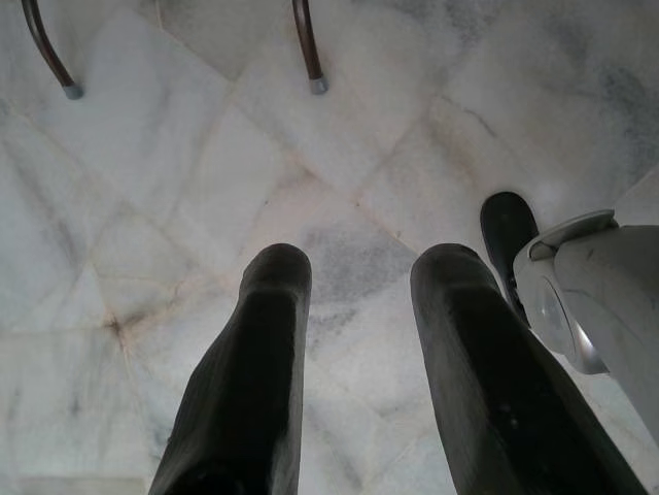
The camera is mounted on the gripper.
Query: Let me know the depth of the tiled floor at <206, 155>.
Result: Around 669 millimetres.
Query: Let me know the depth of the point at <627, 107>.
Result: Around 538 millimetres.
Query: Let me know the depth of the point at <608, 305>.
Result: Around 195 millimetres.
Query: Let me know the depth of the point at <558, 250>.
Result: Around 297 millimetres.
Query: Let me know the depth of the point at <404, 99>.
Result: Around 594 millimetres.
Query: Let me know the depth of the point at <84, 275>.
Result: Around 763 millimetres.
